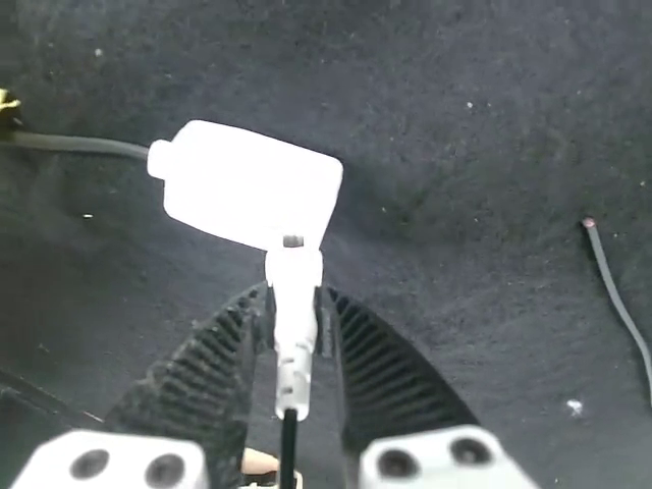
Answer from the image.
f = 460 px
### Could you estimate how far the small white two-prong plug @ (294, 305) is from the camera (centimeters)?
12.5 cm

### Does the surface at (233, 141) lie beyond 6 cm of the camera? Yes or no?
Yes

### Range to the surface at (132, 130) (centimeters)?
14.2 cm

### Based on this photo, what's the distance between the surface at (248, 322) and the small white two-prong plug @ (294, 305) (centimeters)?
1.8 cm

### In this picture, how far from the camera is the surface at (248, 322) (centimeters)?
11.1 cm

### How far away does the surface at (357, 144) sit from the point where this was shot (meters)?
0.138 m

